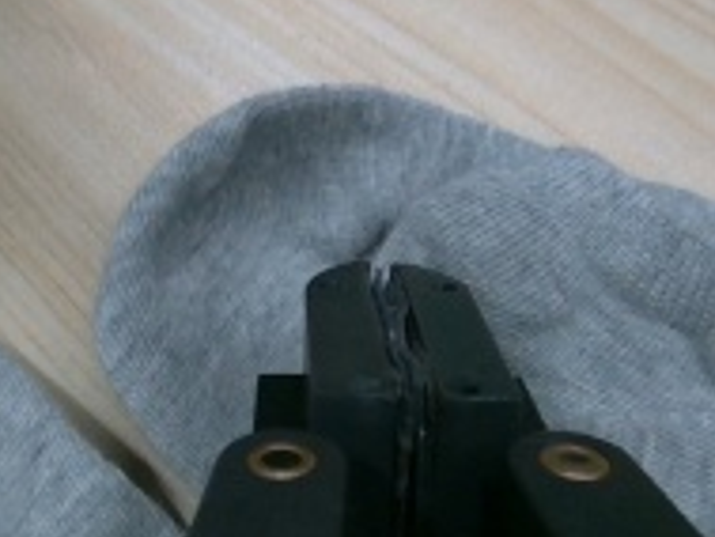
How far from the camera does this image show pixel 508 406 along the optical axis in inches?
2.84

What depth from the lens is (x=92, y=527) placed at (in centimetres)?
10.7

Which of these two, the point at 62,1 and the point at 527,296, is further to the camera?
the point at 62,1

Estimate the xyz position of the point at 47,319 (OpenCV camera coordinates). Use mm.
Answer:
(-49, 8, 126)

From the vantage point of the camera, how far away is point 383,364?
3.07 inches

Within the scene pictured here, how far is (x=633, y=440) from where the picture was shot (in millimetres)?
113

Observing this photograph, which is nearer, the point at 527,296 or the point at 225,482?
the point at 225,482

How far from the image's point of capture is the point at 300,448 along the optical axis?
6.9 centimetres

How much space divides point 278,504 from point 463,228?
0.064m

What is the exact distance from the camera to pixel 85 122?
0.467 ft

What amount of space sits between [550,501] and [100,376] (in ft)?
0.263

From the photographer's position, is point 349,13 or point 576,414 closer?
point 576,414

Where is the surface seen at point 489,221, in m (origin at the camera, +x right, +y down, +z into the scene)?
(0.018, -0.007, 0.118)

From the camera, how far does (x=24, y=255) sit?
0.131 m

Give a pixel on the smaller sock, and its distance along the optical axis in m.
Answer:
[622,281], 0.119 m

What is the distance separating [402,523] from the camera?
7.8cm

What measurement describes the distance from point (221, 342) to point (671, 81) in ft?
0.317

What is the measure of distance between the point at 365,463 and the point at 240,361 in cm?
4.5
